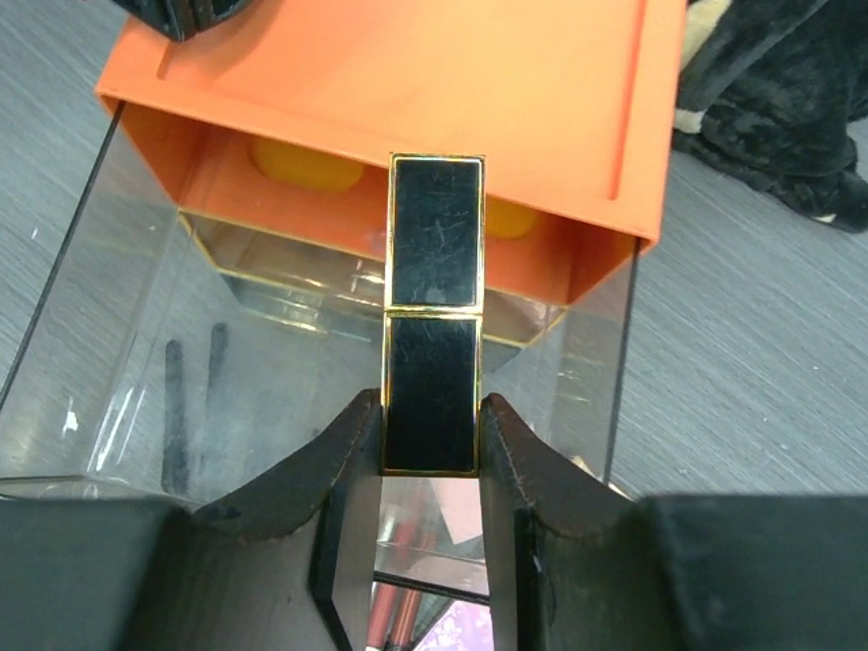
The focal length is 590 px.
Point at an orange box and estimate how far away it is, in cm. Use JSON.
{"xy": [525, 82], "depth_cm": 17.8}
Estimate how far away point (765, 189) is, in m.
0.43
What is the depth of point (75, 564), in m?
0.03
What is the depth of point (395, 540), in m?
0.34
